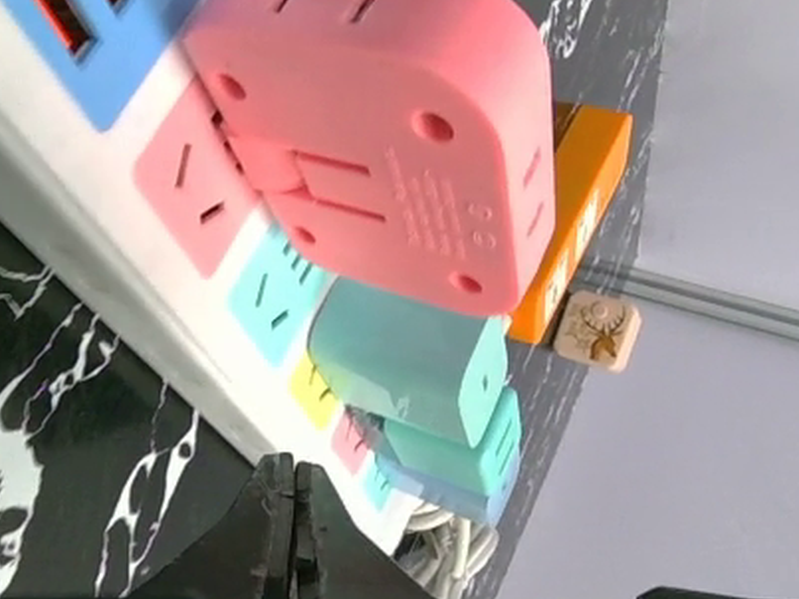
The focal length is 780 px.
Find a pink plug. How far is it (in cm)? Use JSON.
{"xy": [379, 92], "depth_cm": 10.5}
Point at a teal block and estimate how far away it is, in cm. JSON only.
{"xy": [415, 363], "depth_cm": 18.8}
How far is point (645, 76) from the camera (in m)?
0.624
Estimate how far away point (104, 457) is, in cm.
19.3
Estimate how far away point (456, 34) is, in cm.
9.7
